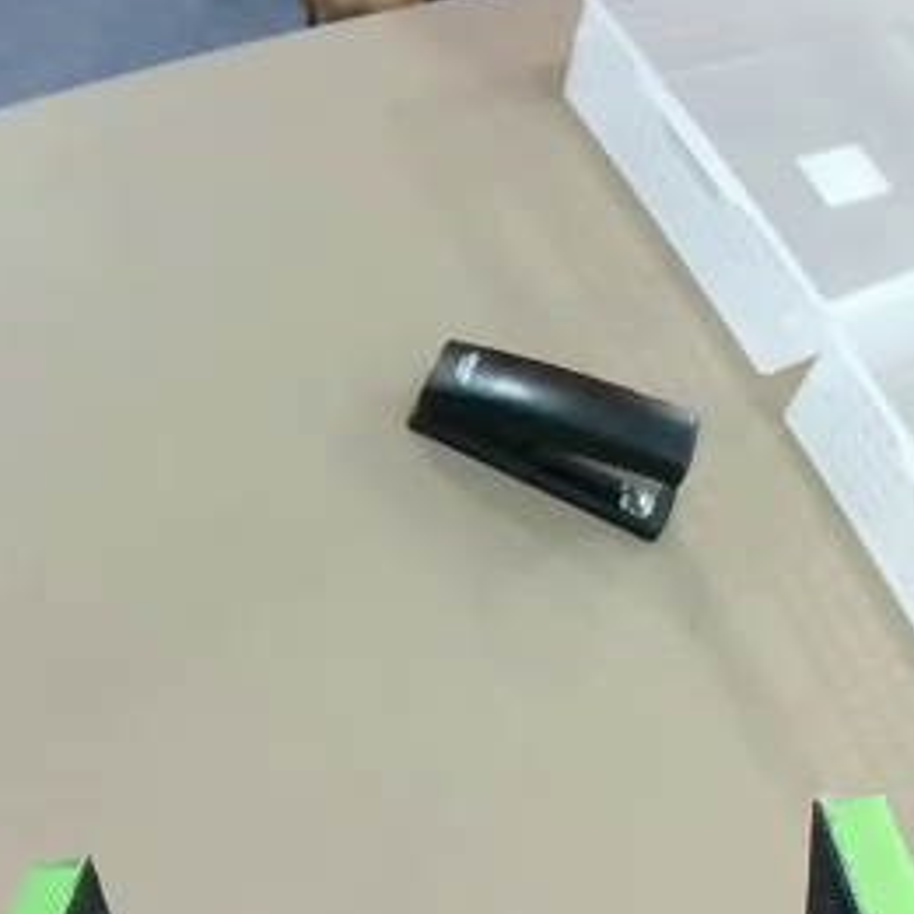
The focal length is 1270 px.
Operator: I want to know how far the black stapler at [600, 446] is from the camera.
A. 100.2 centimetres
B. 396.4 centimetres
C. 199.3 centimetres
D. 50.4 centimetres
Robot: D
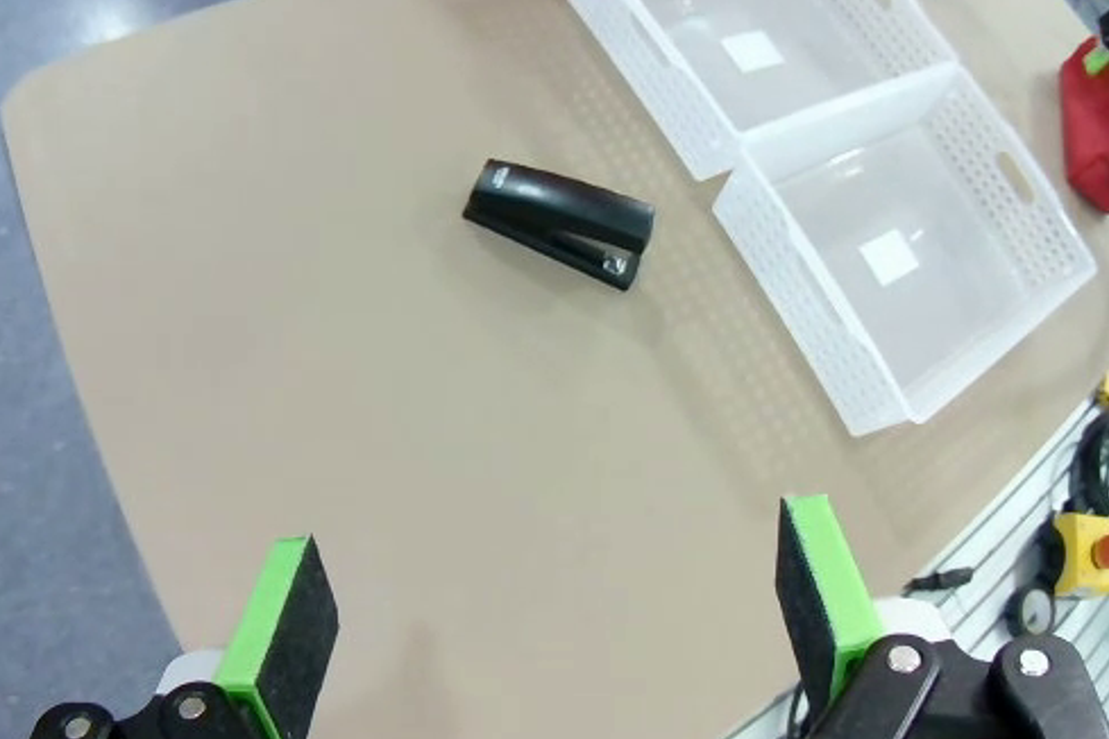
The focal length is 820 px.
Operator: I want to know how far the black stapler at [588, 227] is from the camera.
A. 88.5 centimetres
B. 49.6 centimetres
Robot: B
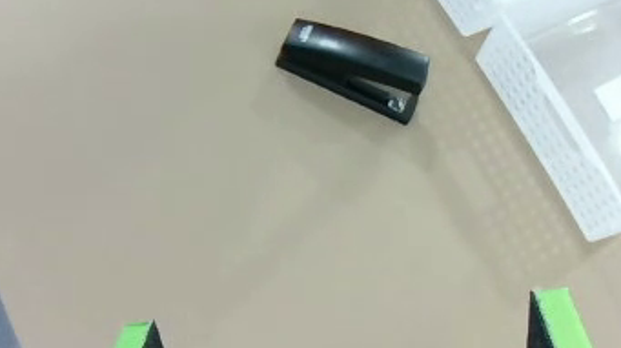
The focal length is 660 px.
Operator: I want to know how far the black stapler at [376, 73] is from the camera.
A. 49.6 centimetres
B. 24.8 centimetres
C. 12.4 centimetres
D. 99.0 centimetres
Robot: A
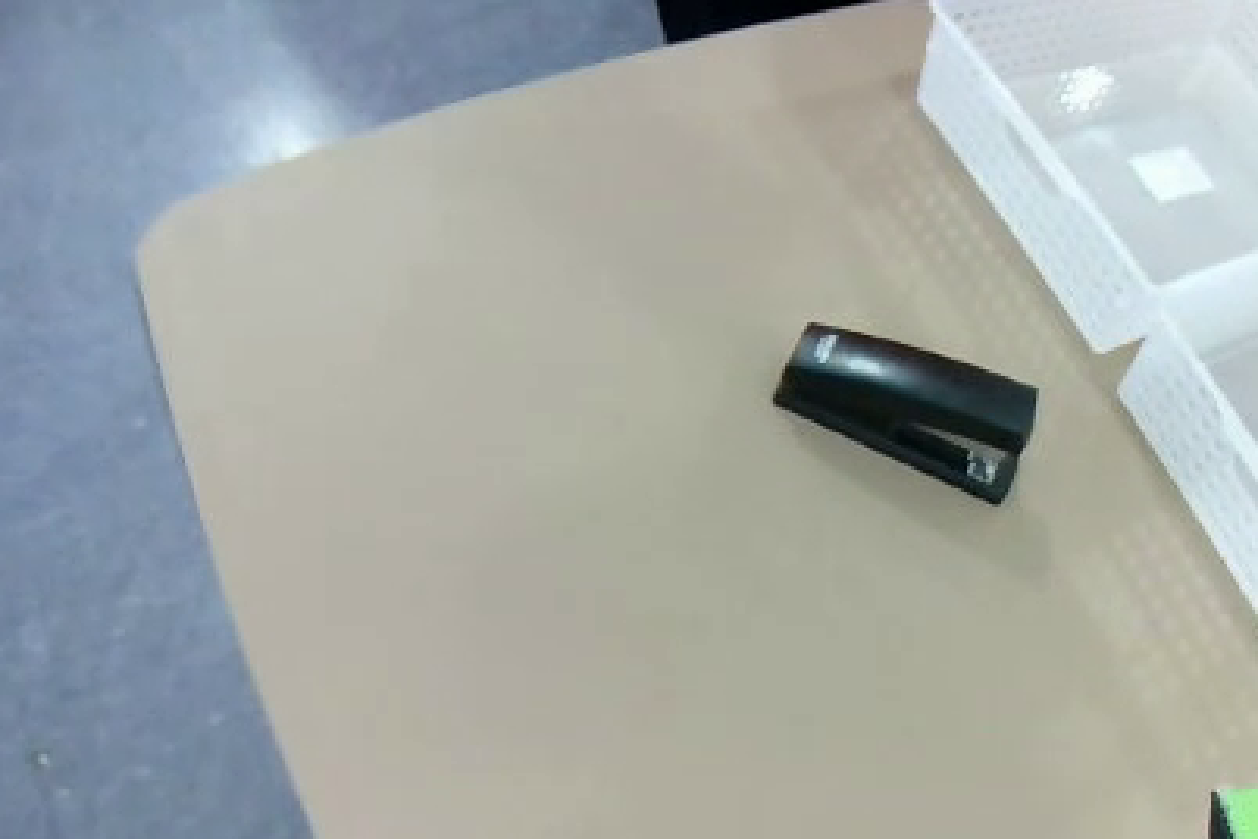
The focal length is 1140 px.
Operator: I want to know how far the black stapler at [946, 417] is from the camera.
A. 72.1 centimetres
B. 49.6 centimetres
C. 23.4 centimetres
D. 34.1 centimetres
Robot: B
